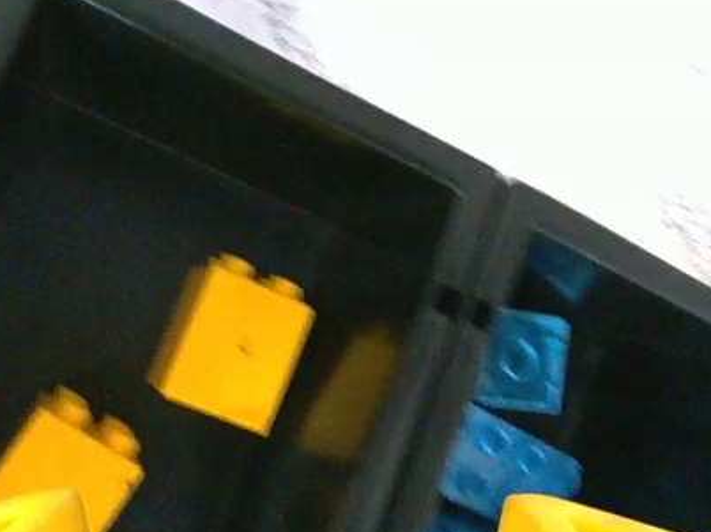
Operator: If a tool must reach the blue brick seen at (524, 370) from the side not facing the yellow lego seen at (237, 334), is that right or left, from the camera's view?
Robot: Right.
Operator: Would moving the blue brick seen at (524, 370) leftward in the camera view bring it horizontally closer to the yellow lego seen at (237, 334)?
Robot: Yes.
